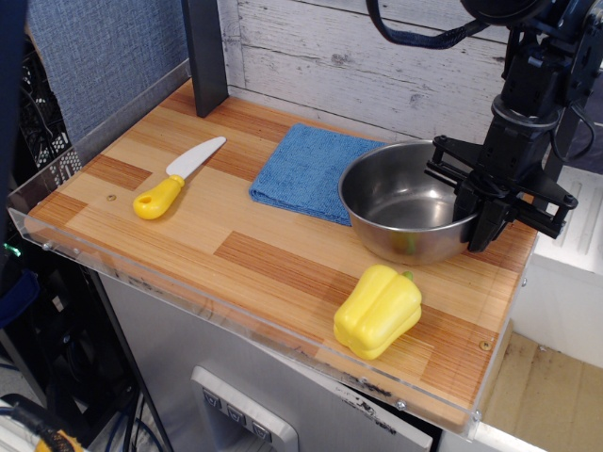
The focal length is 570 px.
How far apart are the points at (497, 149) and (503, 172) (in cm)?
1.6
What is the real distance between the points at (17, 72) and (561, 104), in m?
0.306
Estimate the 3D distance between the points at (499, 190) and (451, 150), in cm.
4.3
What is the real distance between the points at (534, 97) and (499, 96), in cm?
3.0
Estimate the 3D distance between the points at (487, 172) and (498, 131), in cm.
3.0
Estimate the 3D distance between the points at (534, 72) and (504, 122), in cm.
3.3
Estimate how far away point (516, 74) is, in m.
0.338
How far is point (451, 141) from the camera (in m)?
0.403
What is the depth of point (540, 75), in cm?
32.8
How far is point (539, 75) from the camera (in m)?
0.328
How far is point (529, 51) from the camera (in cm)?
33.6
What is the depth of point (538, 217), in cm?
37.6
